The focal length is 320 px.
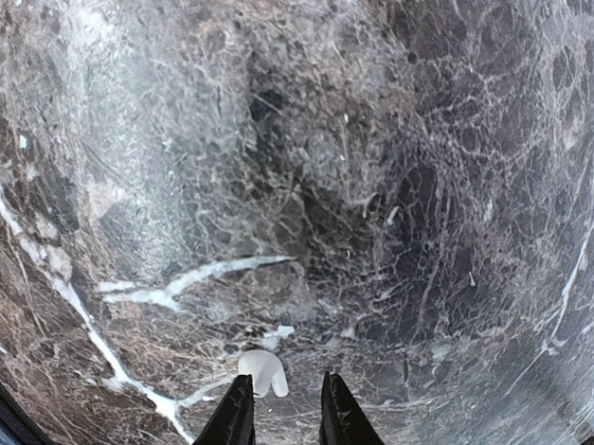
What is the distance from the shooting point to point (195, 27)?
0.243 feet

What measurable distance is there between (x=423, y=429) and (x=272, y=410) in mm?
103

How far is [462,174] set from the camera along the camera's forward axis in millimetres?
100

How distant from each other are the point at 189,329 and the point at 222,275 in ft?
0.093

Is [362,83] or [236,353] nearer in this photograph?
[362,83]

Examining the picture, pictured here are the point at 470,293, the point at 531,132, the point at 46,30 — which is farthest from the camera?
the point at 470,293

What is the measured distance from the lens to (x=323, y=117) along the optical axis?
8.8 cm

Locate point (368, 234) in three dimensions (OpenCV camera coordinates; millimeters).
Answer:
(23, 4, 104)

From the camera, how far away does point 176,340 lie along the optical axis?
0.113 meters

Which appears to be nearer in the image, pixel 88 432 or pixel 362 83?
pixel 362 83

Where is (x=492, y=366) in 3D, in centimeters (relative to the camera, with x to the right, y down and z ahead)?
(11.0, 8.0, 14.7)

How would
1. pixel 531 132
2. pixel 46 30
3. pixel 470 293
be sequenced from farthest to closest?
pixel 470 293 > pixel 531 132 > pixel 46 30

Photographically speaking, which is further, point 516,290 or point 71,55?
point 516,290

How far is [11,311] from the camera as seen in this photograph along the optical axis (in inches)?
3.97

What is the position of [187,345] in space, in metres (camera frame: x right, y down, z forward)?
(-0.042, 0.048, 0.115)

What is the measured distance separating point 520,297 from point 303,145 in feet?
0.414

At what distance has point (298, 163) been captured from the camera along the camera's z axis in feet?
0.304

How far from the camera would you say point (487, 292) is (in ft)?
0.402

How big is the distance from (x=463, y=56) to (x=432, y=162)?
1.44 inches

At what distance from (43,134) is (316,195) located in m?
0.090

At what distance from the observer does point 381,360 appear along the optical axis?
130mm

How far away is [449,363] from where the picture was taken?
13.8 centimetres
